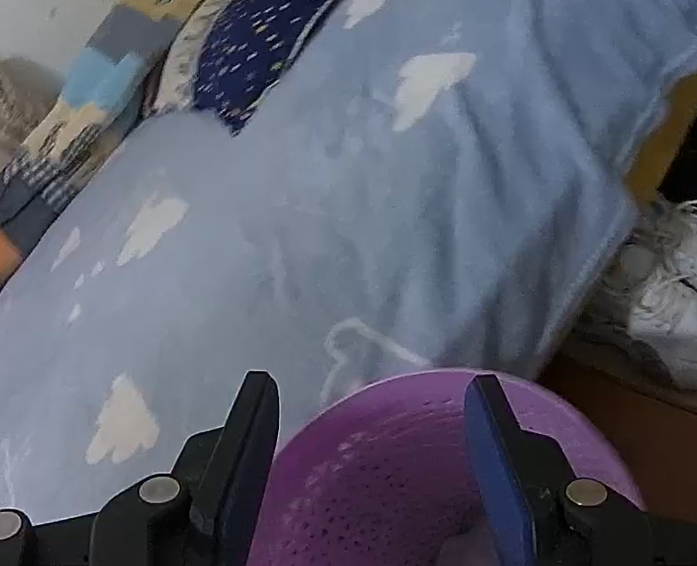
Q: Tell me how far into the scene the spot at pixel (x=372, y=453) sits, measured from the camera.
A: 307 millimeters.
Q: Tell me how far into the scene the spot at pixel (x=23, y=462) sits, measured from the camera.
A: 479 millimeters.
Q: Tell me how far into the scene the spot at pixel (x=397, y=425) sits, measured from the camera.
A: 297 millimeters.
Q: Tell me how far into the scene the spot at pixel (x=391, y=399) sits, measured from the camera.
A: 287 millimeters.
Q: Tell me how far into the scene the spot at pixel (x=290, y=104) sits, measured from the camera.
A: 598 millimeters.
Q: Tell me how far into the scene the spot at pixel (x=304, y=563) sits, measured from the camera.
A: 300 millimeters.
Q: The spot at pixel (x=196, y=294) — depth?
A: 460 millimeters.
